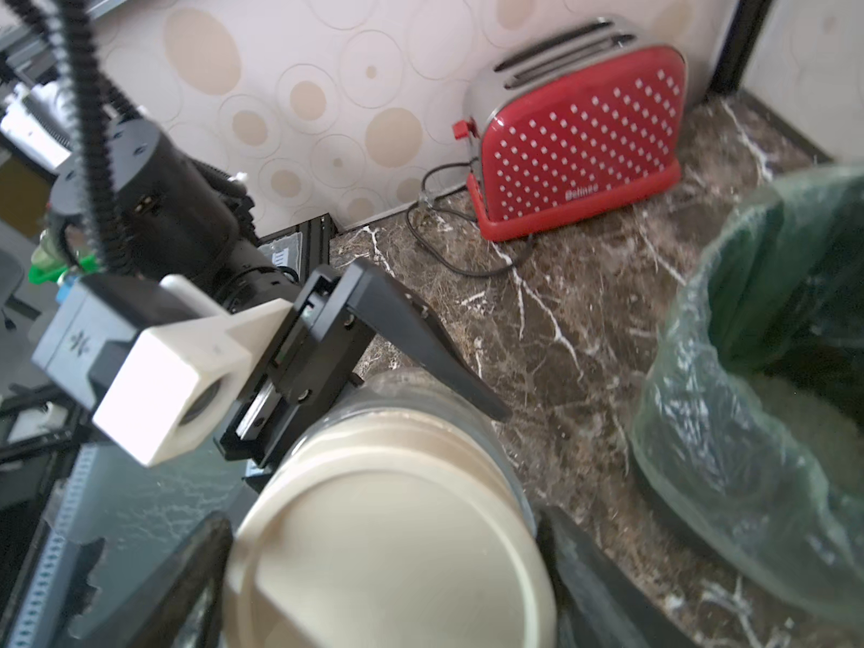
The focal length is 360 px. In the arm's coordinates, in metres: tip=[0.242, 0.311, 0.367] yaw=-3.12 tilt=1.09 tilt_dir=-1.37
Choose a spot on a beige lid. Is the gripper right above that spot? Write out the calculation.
Beige lid: at (383, 549)
Where the gripper would land: (385, 528)
Error right in the picture ≈ 0.002 m
Error up in the picture ≈ -0.005 m
Picture right, in the arm's axes = (cos(yaw), sin(yaw)) = (cos(-3.12), sin(-3.12)) = (-1.000, -0.022)
Picture up, in the arm's axes = (-sin(yaw), cos(yaw)) = (0.022, -1.000)
Move = error right × picture right + error up × picture up = 0.002 × (-1.000, -0.022) + (-0.005) × (0.022, -1.000) = (-0.002, 0.005) m
Goal = tip + move = (0.242, 0.311) + (-0.002, 0.005) = (0.240, 0.316) m
Length of the move = √((-0.002)² + 0.005²) = 0.005 m
Lined up (within 0.02 m)? 0.005 < 0.02, so yes
